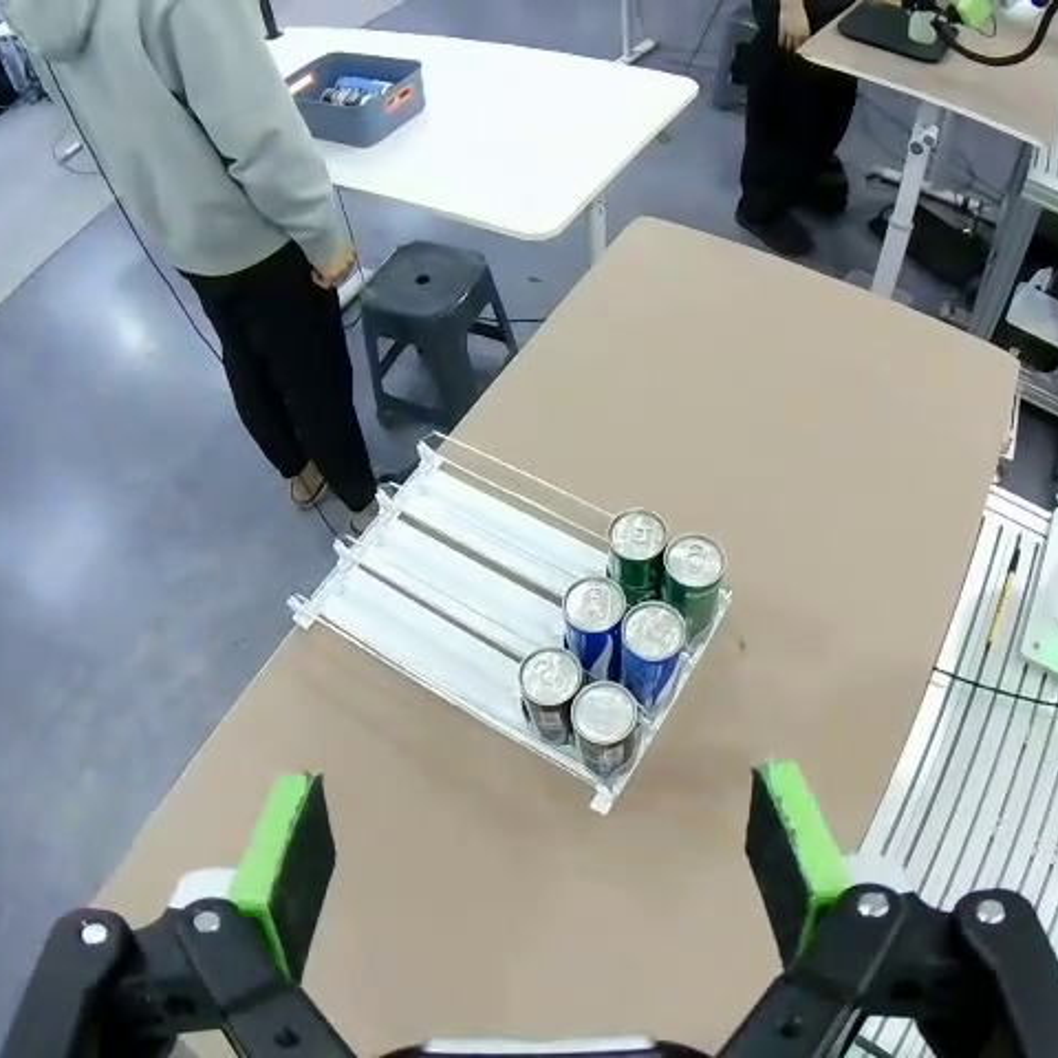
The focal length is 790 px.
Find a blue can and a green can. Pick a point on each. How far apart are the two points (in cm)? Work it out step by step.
Blue can: pixel (653, 629), depth ~ 62.3 cm
Green can: pixel (697, 560), depth ~ 65.2 cm
Difference across the image ~ 6.7 cm
Depth difference = 65.2 - 62.3 = 2.9 cm
Distance = sqrt(difference across the image**2 + depth difference**2) = sqrt(6.7**2 + 2.9**2) = 7.3 cm
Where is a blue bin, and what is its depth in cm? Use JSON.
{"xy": [358, 126], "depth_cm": 128.3}
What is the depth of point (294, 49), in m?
1.62
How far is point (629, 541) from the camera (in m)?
0.67
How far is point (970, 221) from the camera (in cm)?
245.1
